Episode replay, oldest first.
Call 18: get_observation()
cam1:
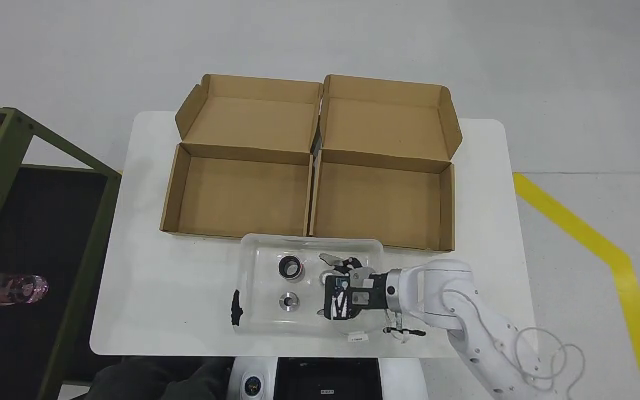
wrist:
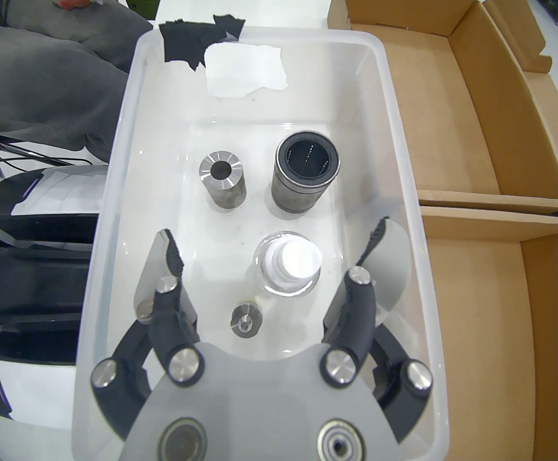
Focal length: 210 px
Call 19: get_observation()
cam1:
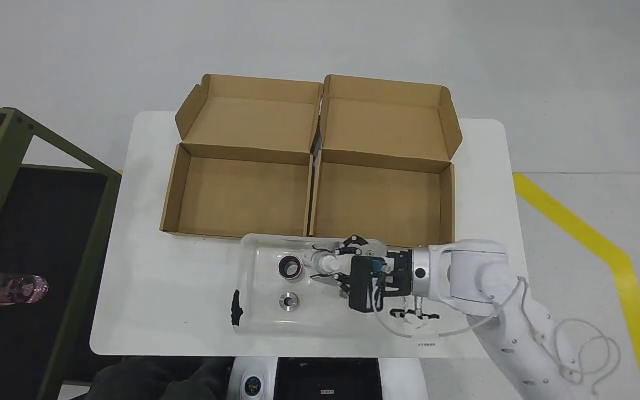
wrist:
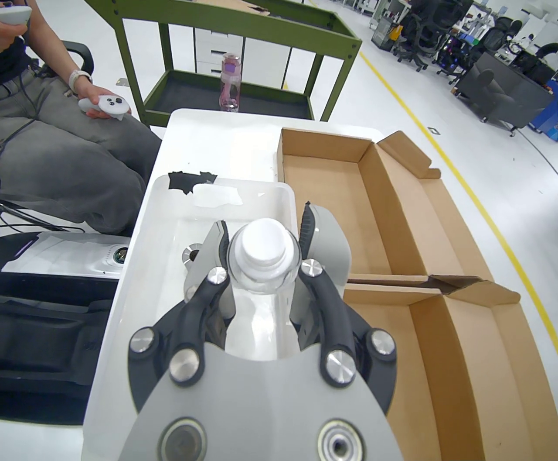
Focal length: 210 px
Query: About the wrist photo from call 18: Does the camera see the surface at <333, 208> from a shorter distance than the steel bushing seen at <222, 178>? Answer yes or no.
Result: No.
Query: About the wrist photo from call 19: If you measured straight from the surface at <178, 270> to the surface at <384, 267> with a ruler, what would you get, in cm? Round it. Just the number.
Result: 35
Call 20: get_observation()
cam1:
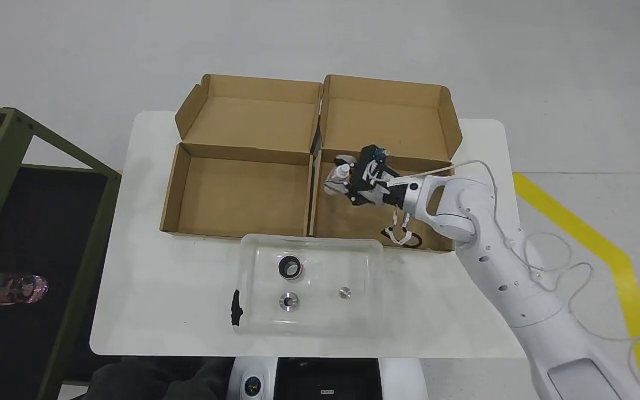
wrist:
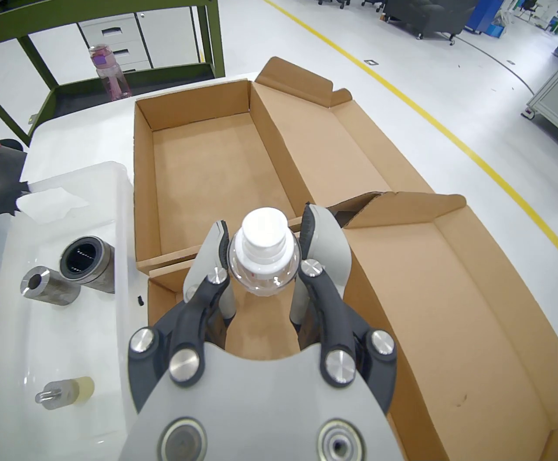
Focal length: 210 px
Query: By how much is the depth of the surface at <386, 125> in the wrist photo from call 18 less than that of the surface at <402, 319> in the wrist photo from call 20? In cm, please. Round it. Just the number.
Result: 5
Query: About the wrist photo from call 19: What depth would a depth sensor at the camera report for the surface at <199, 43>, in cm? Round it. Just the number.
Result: 152
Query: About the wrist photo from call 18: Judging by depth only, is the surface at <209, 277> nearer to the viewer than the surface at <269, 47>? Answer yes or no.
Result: No.
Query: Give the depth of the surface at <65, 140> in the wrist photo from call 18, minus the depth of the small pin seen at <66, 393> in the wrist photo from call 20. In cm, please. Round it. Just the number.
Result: 18
